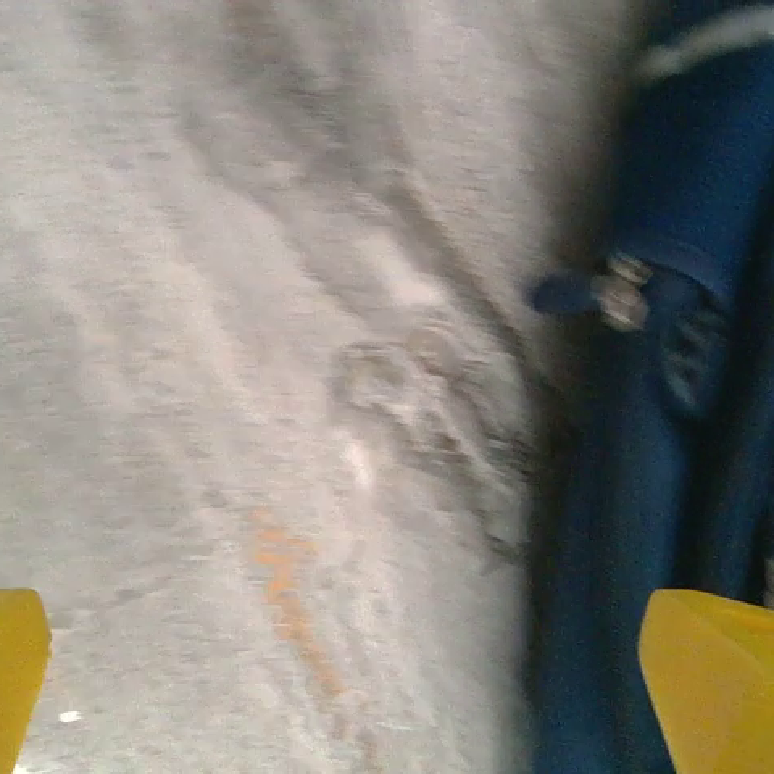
The small metal zip puller sits 16 cm from the gripper's fingertips.
